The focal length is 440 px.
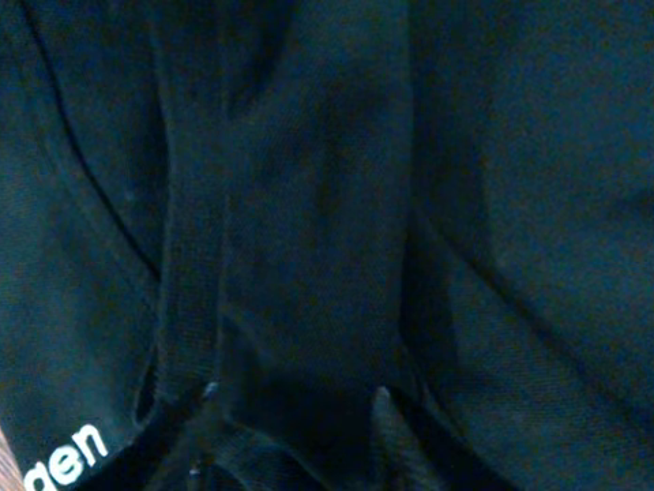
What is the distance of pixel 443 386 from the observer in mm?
126

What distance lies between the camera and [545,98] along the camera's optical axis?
0.14 metres

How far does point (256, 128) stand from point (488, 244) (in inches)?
2.98

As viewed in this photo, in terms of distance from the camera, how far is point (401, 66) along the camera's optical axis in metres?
0.13

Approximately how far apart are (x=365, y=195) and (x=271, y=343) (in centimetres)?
4.7

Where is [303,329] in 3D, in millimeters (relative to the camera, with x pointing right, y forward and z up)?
(-6, 116, -22)

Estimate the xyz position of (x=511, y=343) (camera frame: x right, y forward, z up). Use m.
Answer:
(0.051, 0.127, -0.027)

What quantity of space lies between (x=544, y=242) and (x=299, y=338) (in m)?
0.08

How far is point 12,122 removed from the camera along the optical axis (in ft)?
0.41

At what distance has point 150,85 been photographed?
0.413 ft

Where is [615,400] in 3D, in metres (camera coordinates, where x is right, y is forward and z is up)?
(0.080, 0.129, -0.043)

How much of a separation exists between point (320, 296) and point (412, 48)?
3.21 inches

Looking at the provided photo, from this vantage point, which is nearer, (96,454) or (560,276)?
(96,454)

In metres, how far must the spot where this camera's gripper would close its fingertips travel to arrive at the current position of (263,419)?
0.02

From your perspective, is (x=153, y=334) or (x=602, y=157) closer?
(x=153, y=334)

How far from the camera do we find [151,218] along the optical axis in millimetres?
121

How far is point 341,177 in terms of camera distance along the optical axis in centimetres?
12.1

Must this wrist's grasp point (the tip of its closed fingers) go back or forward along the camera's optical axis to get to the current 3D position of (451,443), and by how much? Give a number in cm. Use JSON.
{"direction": "back", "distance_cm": 2.7}

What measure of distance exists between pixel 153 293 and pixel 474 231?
9.5 cm

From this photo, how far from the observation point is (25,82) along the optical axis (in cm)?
12.5

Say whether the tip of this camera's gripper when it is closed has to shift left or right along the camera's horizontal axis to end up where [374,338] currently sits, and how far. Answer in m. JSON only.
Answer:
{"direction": "right", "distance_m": 0.019}

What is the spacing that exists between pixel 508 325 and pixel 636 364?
3.9 cm

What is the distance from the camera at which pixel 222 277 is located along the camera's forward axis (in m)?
0.12

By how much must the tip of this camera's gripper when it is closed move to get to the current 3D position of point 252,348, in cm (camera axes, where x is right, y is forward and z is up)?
(-1.2, 2.0, 0.8)
